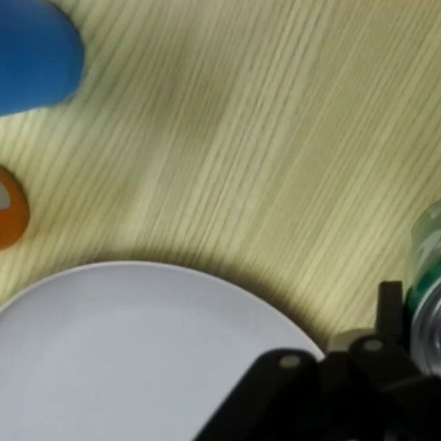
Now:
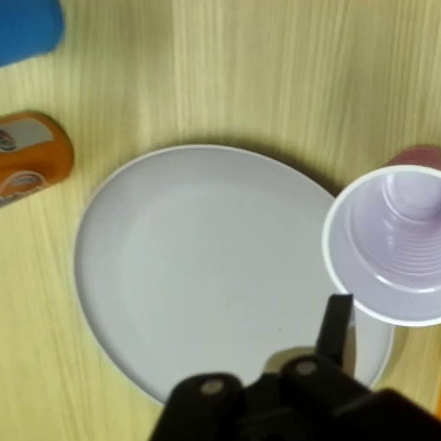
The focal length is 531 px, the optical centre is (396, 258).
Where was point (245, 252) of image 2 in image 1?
[204, 397]
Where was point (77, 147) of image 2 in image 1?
[36, 216]
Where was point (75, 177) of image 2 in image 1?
[19, 248]
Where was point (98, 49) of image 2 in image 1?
[111, 121]
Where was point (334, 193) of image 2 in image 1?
hidden
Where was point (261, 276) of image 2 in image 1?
hidden
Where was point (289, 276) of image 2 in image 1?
hidden
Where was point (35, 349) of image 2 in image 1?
out of view
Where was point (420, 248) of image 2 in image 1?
out of view
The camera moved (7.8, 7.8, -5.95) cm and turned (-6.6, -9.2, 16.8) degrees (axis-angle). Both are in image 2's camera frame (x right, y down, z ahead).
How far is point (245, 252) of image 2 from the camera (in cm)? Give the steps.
Match in image 1: (204, 397)
Lens distortion: small
With the camera's turn undone = (204, 397) rotated by (6.6, 9.2, -16.8) degrees = (335, 364)
Parallax in y = 364 - 252 = 112 px
Pixels from centre = 364 - 258 = 106 px
Depth = (focal length × move down - pixels from centre × move ahead) / parallax = (531 × 7.8 - 106 × (-5.95)) / 112 = (4141.8 - (-630.7)) / 112 = 4772.5 / 112 = 42.6 cm
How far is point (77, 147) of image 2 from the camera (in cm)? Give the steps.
Match in image 1: (36, 216)
Lens distortion: small
With the camera's turn undone = (36, 216) rotated by (6.6, 9.2, -16.8) degrees = (141, 247)
Parallax in y = 247 - 147 = 100 px
Pixels from centre = 247 - 258 = -11 px
Depth = (focal length × move down - pixels from centre × move ahead) / parallax = (531 × 7.8 - (-11) × (-5.95)) / 100 = (4141.8 - 65.45) / 100 = 4076.35 / 100 = 40.8 cm
